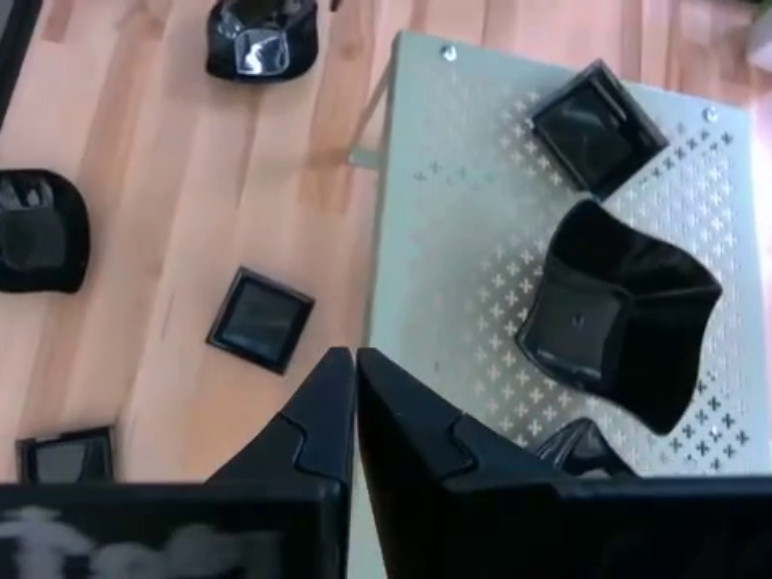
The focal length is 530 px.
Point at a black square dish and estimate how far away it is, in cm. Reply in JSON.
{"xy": [266, 311], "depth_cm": 39.1}
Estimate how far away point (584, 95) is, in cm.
28.9
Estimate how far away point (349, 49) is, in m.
0.455
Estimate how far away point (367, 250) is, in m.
0.423
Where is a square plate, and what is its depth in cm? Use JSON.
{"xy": [63, 459], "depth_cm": 34.8}
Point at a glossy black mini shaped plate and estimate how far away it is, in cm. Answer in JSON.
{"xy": [610, 335], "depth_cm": 27.4}
